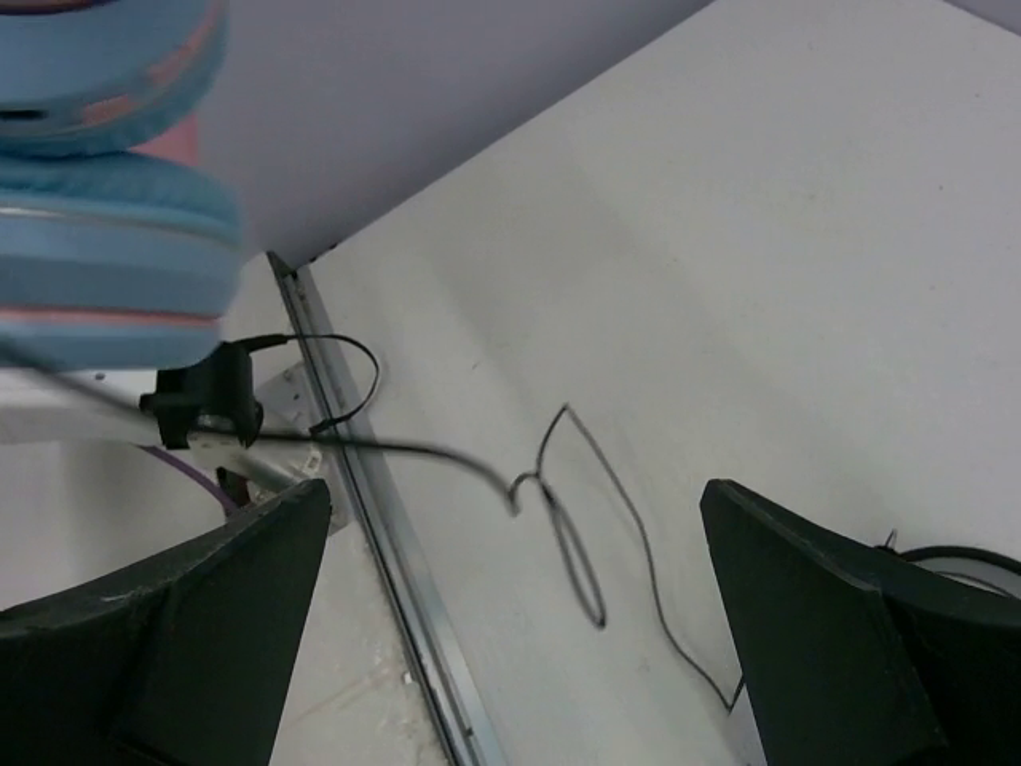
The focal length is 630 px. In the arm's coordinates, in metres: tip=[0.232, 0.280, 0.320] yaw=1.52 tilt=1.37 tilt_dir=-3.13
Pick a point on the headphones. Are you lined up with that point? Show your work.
Headphones: at (122, 259)
Spot straight below the gripper: (668, 652)
Gap right in the picture ≈ -0.078 m
Gap up in the picture ≈ 0.047 m
Picture right, in the arm's axes = (cos(yaw), sin(yaw)) = (cos(1.52), sin(1.52)) = (0.051, 0.999)
Picture up, in the arm's axes = (-sin(yaw), cos(yaw)) = (-0.999, 0.051)
Move = gap right * picture right + gap up * picture up = -0.078 * (0.051, 0.999) + 0.047 * (-0.999, 0.051) = (-0.051, -0.076) m
Target = tip + move = (0.232, 0.280) + (-0.051, -0.076) = (0.181, 0.204) m
Length of the move = sqrt((-0.051)^2 + (-0.076)^2) = 0.092 m
Lined up (within 0.02 m)? 0.092 >= 0.02, so no
